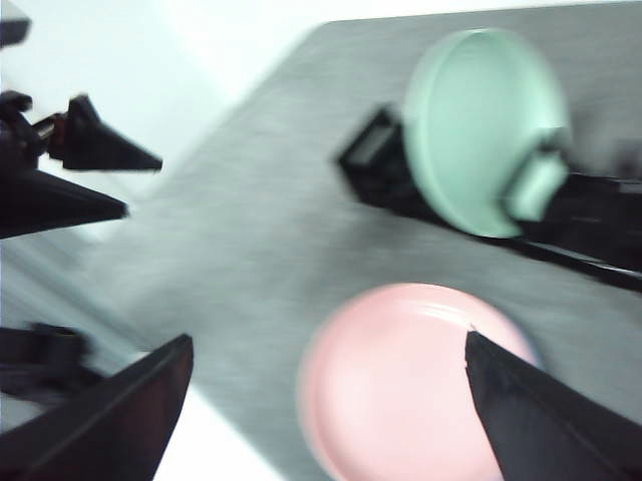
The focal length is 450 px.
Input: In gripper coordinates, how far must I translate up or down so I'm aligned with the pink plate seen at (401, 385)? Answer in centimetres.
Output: Down 20.9 cm.
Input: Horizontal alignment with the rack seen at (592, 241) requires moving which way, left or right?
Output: Right.
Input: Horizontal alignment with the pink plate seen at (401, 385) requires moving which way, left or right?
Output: Right.
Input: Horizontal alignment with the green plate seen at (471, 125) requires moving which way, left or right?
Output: Right.
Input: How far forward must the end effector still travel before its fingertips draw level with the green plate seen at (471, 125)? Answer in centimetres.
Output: Roughly 35.9 cm.
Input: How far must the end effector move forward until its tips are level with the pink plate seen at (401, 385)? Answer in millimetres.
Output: Roughly 241 mm.
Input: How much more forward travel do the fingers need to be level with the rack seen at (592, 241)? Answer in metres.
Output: Roughly 0.281 m.
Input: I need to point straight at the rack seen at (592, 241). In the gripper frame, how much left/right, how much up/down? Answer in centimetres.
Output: Right 24.0 cm, down 7.9 cm.
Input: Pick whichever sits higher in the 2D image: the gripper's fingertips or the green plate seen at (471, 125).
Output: The green plate seen at (471, 125).
